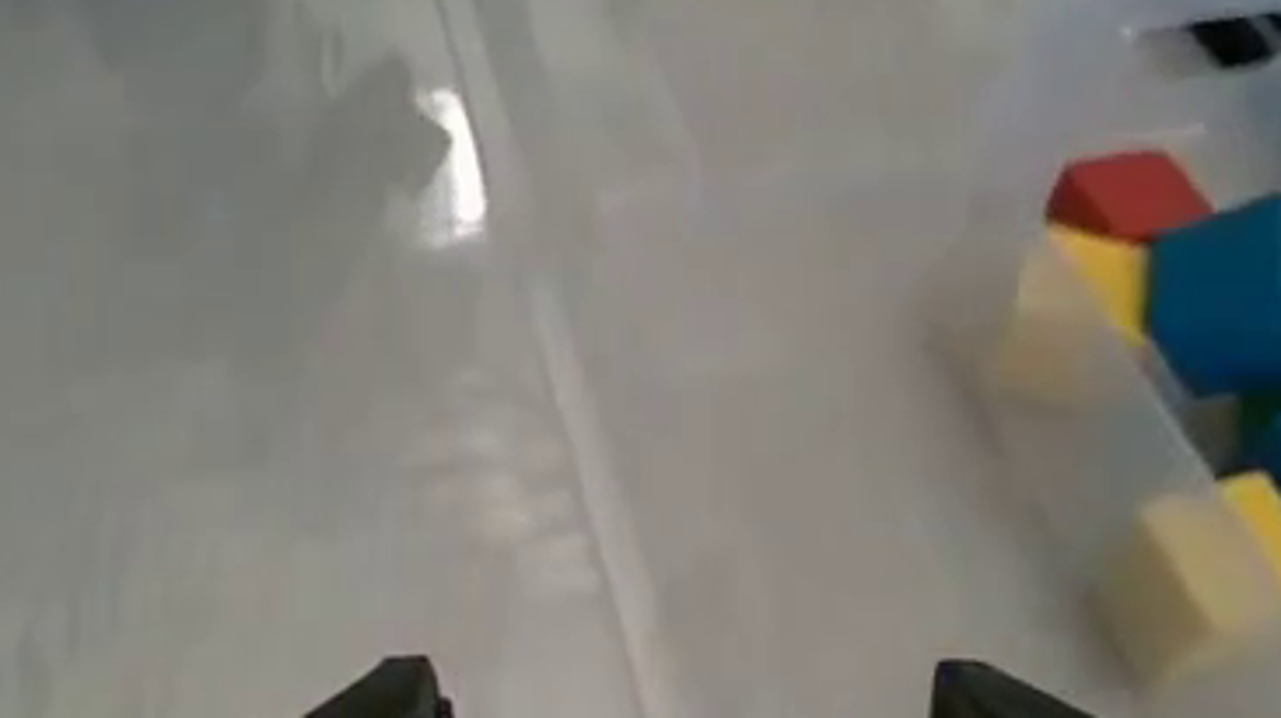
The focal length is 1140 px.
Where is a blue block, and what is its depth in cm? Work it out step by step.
Position in the image: (1237, 274)
Endpoints: (1230, 211), (1246, 389)
Span in pixels = √((1246 − 1230)² + (389 − 211)²) = 179 px
Physical span ≈ 4.1 cm
Distance = focal length × physical span ÷ span in pixels = 1140 × 4.1 ÷ 179 = 26.1 cm
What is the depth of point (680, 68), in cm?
36.6
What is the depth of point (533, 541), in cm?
26.9
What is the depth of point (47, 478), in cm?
27.4
